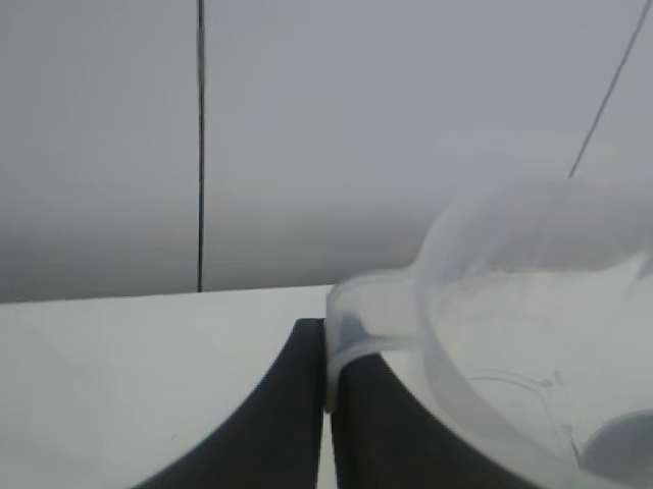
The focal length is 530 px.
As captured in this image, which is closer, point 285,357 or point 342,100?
point 285,357

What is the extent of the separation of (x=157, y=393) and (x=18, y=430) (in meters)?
0.078

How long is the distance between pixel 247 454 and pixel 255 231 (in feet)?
1.435

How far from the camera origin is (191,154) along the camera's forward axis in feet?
1.421

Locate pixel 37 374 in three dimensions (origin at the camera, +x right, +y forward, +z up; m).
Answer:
(-0.190, 0.341, -0.092)

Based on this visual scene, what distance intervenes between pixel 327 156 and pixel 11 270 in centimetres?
29.0

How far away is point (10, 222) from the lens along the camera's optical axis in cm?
43.2

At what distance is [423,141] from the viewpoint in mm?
485

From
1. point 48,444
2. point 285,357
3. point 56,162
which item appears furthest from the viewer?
point 56,162

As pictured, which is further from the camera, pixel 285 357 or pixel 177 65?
pixel 177 65

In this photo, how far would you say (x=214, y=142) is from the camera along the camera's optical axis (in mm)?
433

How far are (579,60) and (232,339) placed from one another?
0.383 m

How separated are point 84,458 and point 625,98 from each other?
0.537 metres

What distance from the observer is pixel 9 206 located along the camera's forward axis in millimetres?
424

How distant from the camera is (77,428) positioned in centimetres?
31.7

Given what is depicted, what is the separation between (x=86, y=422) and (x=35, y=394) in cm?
3.9

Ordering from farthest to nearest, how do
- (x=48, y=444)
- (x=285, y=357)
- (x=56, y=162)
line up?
(x=56, y=162) → (x=48, y=444) → (x=285, y=357)

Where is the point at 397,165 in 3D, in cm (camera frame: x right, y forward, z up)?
(6.0, 49.4, 6.2)

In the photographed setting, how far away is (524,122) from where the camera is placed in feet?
1.644

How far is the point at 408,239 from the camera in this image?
55.6 cm

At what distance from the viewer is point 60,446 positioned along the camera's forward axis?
0.306 metres

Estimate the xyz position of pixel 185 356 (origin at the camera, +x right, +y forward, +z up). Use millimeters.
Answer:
(-105, 374, -89)
